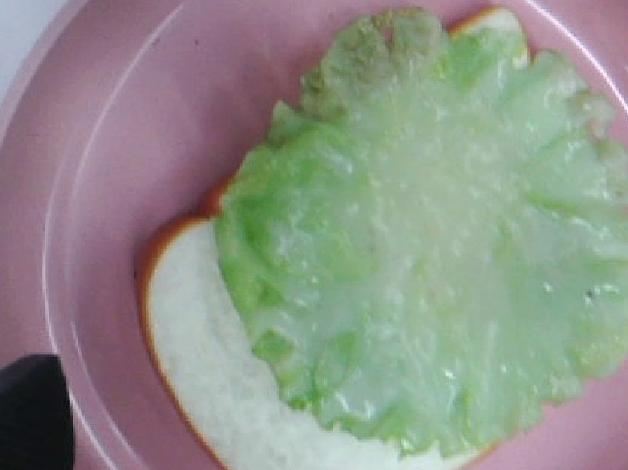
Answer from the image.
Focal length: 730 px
Before grasping, in my camera's picture, do I need to go up or down to point straight at the plate at (154, 81)? Up
Would the plate at (154, 81) remain out ahead of the end effector after it moves 0.2 m forward? Write 1 for yes and 0 for no. 0
Does the plate at (154, 81) appear on the right-hand side relative to the gripper? Write 1 for yes and 0 for no. 0
